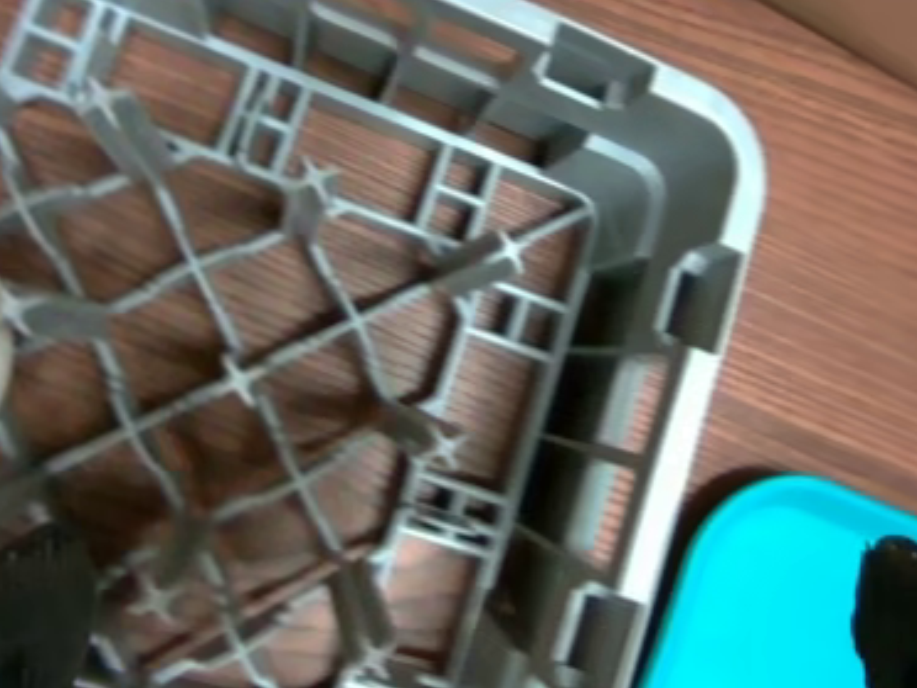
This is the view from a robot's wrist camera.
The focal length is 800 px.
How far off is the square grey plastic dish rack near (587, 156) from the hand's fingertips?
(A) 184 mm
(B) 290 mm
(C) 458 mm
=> (A)
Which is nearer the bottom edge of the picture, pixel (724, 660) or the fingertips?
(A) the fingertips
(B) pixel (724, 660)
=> (B)
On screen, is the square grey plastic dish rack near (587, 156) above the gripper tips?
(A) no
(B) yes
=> (B)
